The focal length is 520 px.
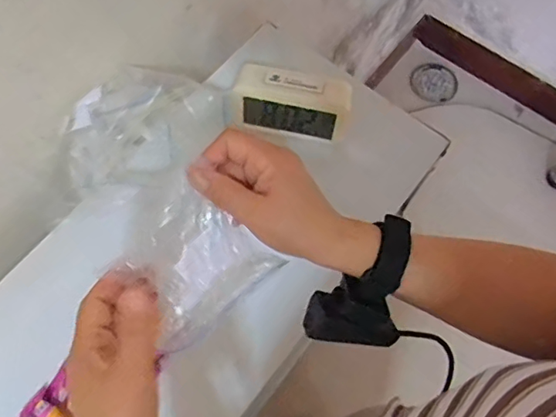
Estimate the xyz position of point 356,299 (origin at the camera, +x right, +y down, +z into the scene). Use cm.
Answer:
(5.8, 6.7, 38.9)

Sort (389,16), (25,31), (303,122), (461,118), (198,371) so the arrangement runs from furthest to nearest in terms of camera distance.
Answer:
(461,118) → (389,16) → (303,122) → (198,371) → (25,31)

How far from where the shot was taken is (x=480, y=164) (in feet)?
4.928

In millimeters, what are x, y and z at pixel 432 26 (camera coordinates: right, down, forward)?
(470, -552, 1589)

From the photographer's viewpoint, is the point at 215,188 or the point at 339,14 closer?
the point at 215,188

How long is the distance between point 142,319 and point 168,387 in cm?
28.6

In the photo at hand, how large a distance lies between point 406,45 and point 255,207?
4.870 ft

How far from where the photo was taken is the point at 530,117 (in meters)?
1.538

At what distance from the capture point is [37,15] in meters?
0.469

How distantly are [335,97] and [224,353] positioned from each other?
311 mm

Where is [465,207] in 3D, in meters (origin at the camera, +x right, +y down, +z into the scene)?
(0.574, -0.004, 1.604)

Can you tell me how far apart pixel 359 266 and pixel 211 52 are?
455mm

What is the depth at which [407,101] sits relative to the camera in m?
1.666

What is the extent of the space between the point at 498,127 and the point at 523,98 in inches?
5.09

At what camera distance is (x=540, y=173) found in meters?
1.486

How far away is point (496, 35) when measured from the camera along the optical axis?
1.485 metres

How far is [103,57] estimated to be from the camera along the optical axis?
0.576 metres

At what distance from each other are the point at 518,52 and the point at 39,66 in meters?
1.370

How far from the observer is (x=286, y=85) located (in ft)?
1.979

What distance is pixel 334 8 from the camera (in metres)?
1.064

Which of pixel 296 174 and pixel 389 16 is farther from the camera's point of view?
pixel 389 16

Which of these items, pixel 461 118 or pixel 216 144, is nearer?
pixel 216 144

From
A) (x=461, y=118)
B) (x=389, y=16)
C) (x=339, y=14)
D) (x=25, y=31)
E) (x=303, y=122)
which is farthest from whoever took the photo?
(x=461, y=118)
